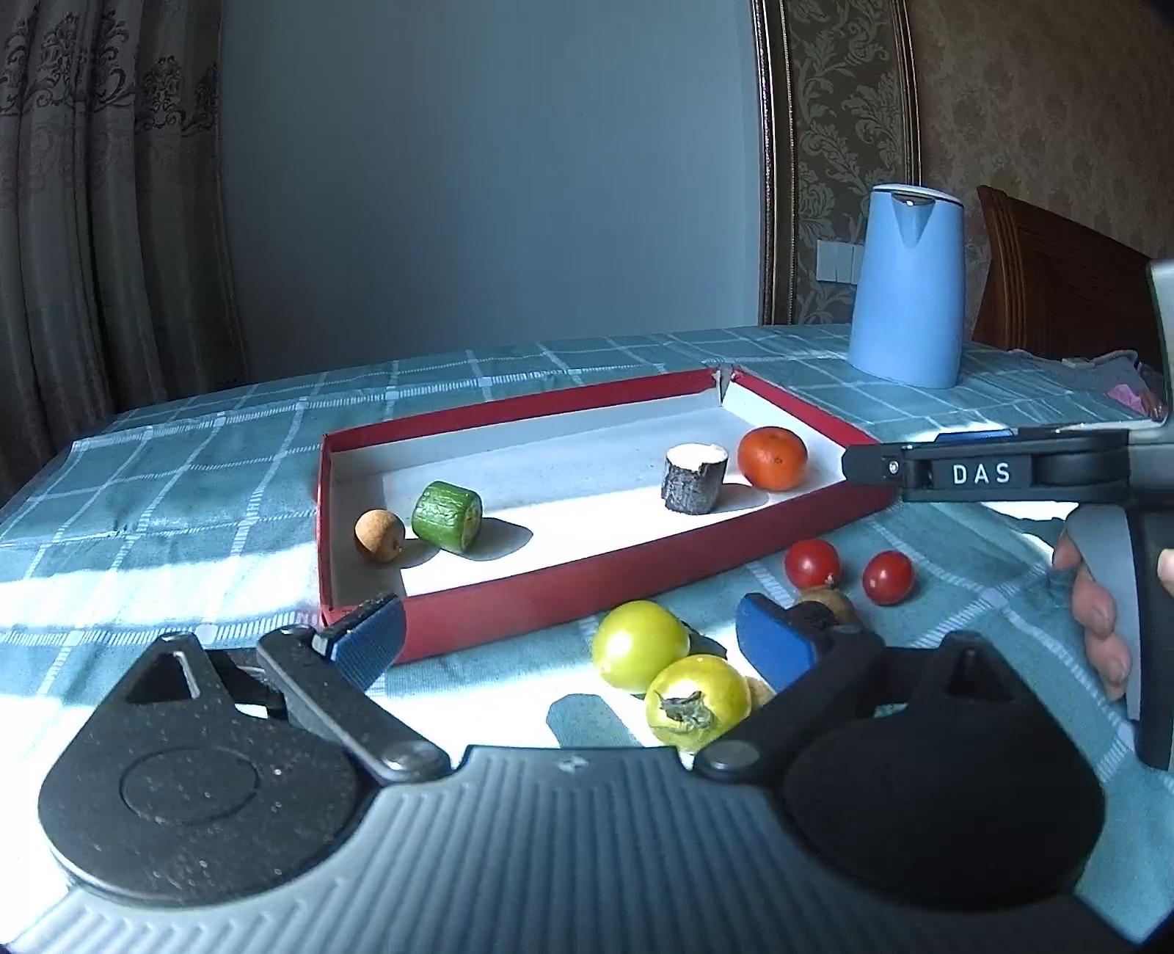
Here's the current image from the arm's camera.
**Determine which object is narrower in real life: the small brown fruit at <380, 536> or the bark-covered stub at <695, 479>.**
small brown fruit

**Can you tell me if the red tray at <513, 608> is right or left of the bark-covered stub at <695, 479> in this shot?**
left

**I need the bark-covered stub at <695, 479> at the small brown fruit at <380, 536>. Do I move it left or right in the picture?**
left

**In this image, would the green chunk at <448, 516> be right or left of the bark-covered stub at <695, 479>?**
left

